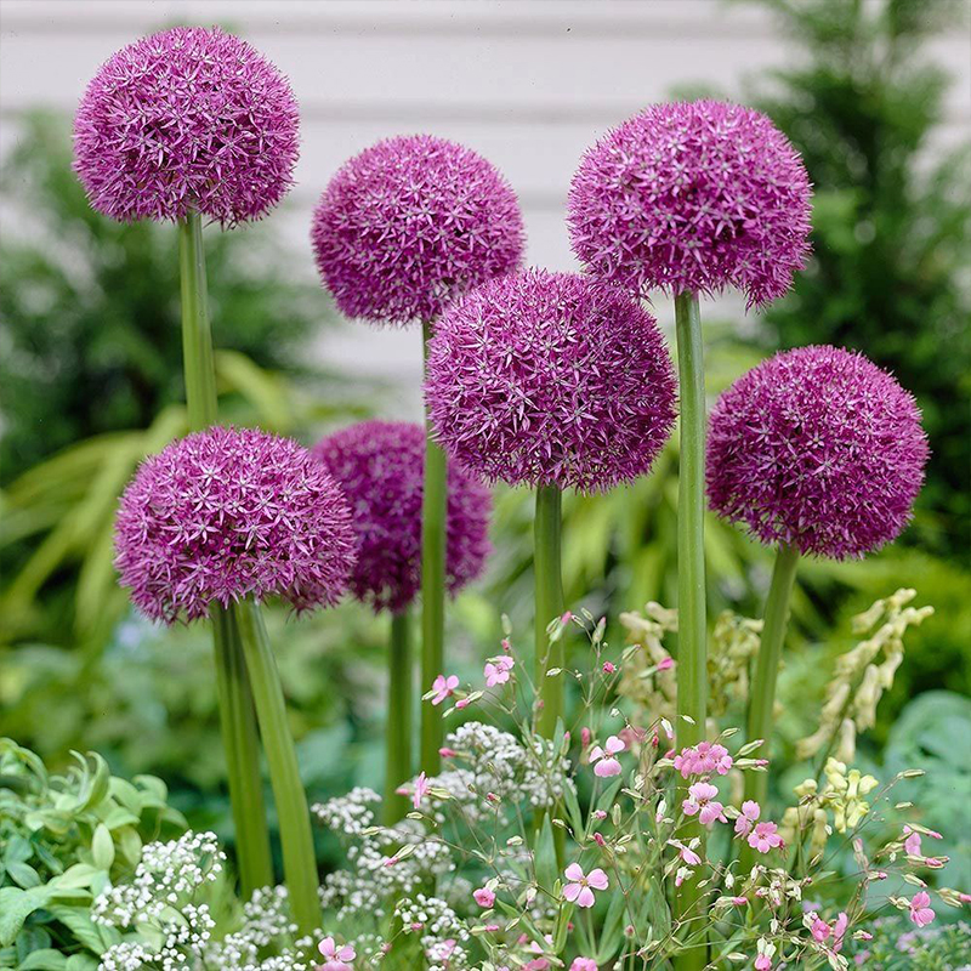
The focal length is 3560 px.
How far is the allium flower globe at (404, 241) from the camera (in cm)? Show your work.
Endpoints: (310, 233), (525, 233)
True size ≈ 13.9 cm
Apparent size = 525 - 310 = 215 px
Depth = focal length * true size / apparent size = 3560 * 13.9 / 215 = 230.2 cm
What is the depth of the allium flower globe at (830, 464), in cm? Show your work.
Endpoints: (705, 452), (928, 452)
True size ≈ 14.0 cm
Apparent size = 928 - 705 = 223 px
Depth = focal length * true size / apparent size = 3560 * 14.0 / 223 = 223.5 cm
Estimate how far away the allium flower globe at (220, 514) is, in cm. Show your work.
Endpoints: (115, 524), (354, 526)
True size ≈ 14.8 cm
Apparent size = sqrt((354 - 115)^2 + (526 - 524)^2) = 239 px
Depth = focal length * true size / apparent size = 3560 * 14.8 / 239 = 220.5 cm
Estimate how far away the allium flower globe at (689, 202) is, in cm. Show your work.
Endpoints: (567, 204), (811, 204)
True size ≈ 14.7 cm
Apparent size = 811 - 567 = 244 px
Depth = focal length * true size / apparent size = 3560 * 14.7 / 244 = 214.5 cm
